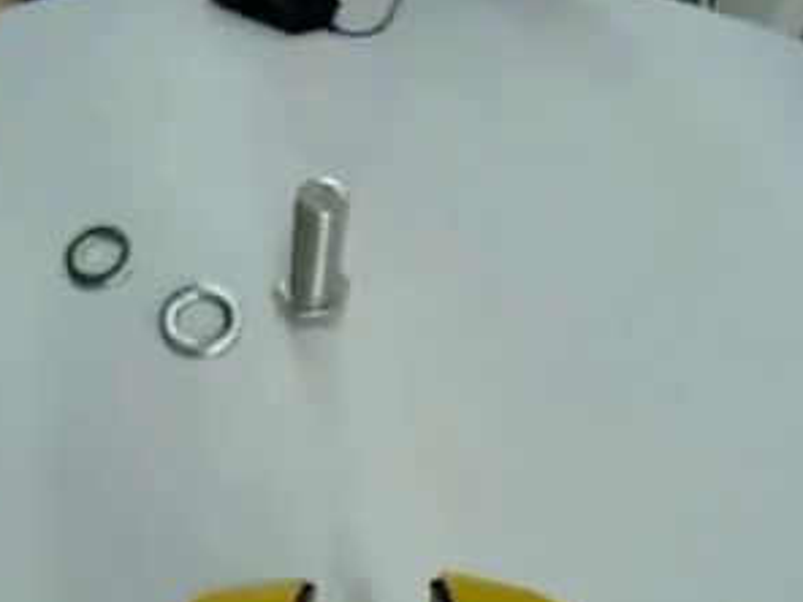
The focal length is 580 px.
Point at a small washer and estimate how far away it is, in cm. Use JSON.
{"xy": [199, 345], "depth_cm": 23.7}
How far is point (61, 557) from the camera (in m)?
0.18
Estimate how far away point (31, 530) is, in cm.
18.8
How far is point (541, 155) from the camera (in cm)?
33.0
